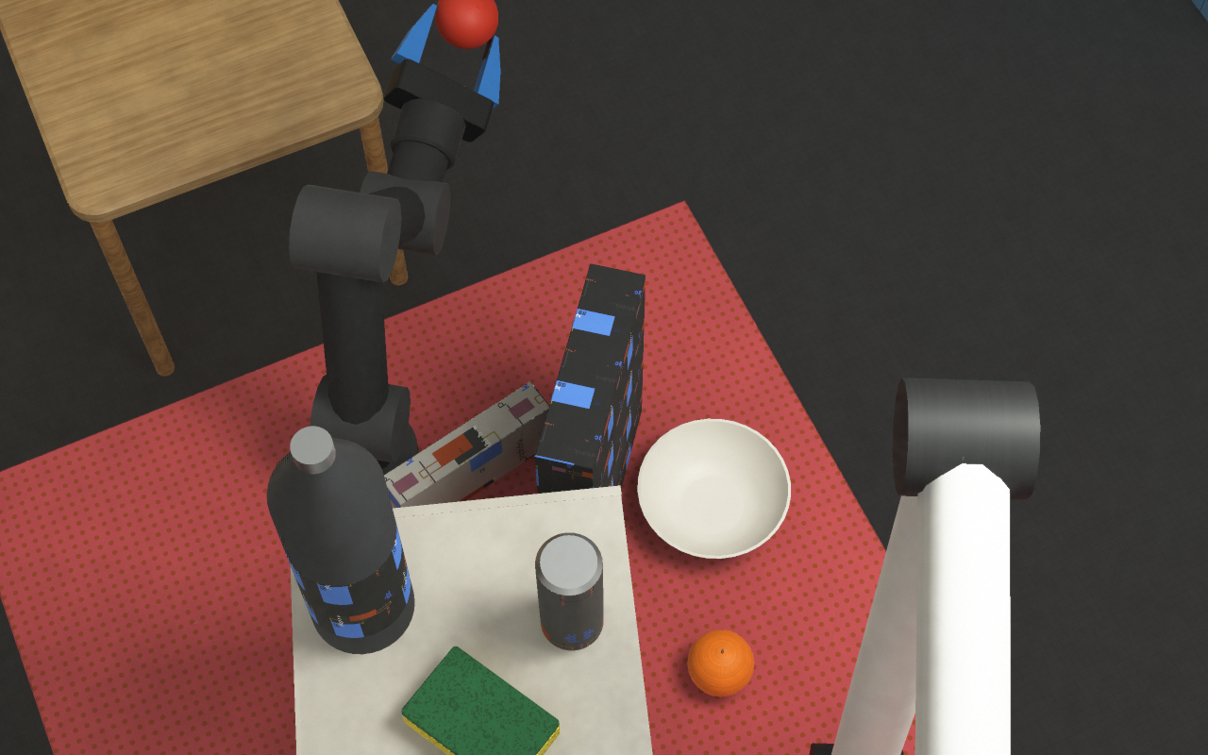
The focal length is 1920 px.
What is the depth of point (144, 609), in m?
1.934
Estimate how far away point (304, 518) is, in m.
1.384
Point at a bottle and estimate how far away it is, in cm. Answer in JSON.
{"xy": [342, 541], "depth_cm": 139.6}
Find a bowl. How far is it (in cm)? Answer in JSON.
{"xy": [713, 488], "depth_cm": 198.9}
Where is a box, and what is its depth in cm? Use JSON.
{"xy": [596, 387], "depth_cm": 172.9}
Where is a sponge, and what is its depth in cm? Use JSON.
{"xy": [478, 712], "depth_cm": 154.9}
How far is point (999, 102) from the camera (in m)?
3.122
